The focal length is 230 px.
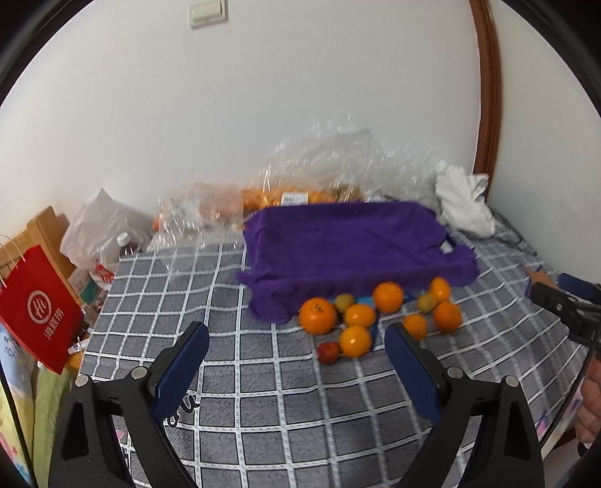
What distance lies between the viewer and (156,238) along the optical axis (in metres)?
0.355

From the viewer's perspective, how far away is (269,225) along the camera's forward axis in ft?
1.266

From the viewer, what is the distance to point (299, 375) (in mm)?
215

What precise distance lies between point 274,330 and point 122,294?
27.1 centimetres

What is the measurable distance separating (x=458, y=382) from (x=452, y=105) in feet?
2.461

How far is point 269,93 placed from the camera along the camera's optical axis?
1.380 feet

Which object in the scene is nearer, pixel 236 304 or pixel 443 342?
pixel 443 342

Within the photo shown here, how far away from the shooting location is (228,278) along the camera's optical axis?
32.7 centimetres

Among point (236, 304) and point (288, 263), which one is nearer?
point (236, 304)

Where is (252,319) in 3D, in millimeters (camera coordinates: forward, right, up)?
(273, -54, -72)

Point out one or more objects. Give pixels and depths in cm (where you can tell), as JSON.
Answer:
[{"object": "white cloth", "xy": [464, 204], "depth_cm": 38.7}, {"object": "red paper bag", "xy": [38, 311]}, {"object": "purple towel", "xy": [350, 247], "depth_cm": 37.5}]

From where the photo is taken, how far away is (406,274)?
282 mm

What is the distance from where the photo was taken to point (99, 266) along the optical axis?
43.3 centimetres

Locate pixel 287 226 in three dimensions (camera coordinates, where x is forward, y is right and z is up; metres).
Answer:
(0.417, -0.017, 0.062)

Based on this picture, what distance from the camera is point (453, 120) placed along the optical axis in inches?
18.70

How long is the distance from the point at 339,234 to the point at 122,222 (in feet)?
1.636

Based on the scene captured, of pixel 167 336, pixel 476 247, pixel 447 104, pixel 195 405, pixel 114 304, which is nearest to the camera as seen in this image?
pixel 195 405

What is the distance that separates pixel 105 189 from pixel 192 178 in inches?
11.55
